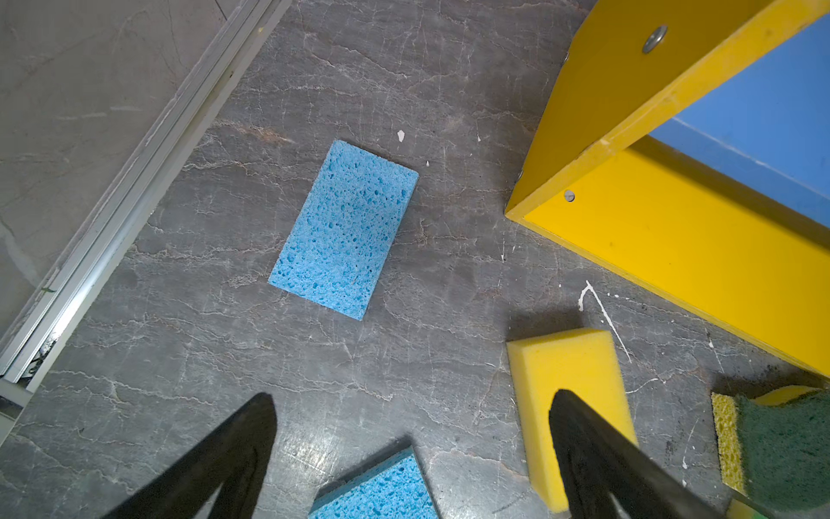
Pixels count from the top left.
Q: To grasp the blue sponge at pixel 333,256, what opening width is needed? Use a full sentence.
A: To fit around the blue sponge at pixel 333,256, the fingers should spread 7.4 centimetres.
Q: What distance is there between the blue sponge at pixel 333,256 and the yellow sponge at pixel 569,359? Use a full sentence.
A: The 3D distance between the blue sponge at pixel 333,256 and the yellow sponge at pixel 569,359 comes to 18.6 centimetres.
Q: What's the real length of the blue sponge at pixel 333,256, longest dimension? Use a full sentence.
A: Based on the photo, the length of the blue sponge at pixel 333,256 is estimated at 11.9 centimetres.
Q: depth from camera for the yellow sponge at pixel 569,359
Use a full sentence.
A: The camera sees the yellow sponge at pixel 569,359 at a depth of 20.6 centimetres.
